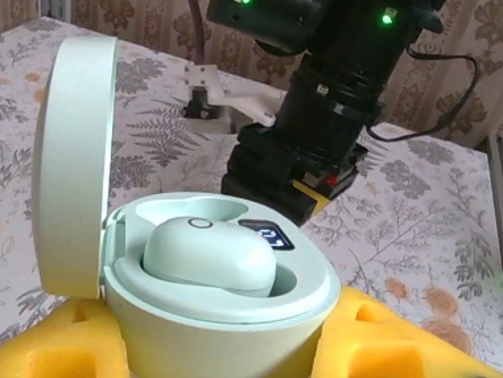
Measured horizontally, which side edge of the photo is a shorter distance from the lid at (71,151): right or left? left
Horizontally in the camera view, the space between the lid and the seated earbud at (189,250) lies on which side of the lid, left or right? right
